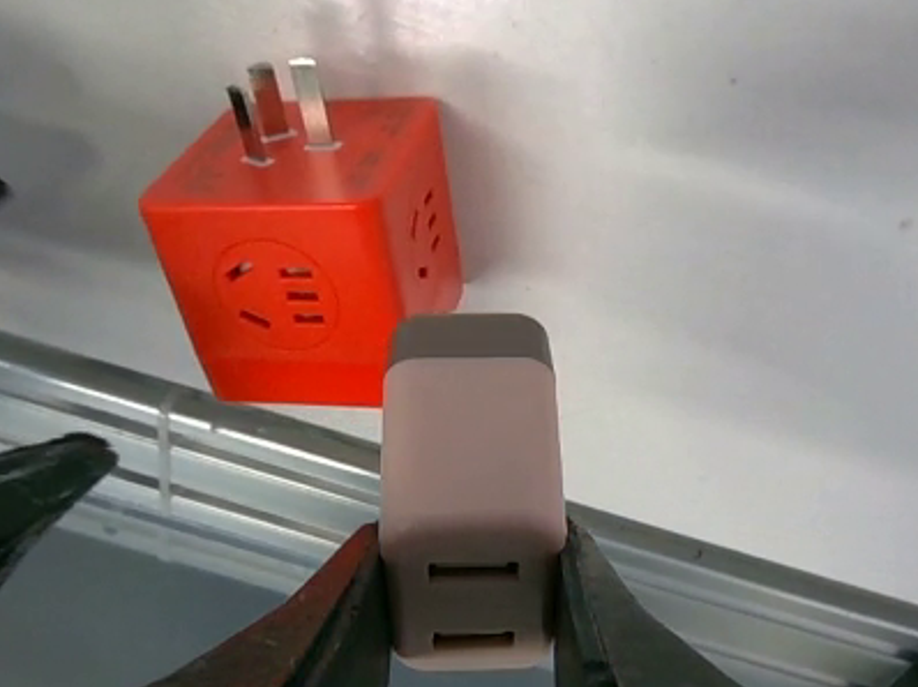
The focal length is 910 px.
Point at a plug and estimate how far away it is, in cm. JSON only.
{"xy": [301, 220], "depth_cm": 19.8}
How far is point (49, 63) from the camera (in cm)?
24.8
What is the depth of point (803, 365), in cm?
27.1
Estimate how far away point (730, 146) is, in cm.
23.1
